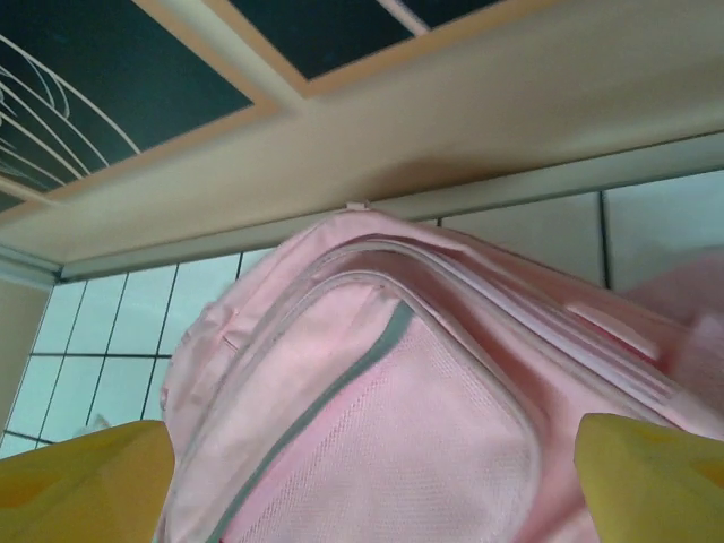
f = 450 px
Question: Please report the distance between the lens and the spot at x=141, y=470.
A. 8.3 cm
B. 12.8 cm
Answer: A

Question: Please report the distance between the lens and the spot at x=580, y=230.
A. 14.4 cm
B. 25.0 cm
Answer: B

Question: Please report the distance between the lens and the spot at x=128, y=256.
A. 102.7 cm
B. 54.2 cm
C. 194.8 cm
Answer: B

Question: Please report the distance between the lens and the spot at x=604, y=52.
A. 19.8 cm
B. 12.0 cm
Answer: A

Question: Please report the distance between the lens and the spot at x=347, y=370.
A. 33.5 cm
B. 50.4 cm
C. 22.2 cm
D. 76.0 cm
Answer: C

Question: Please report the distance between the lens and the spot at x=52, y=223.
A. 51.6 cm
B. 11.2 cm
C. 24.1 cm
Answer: A

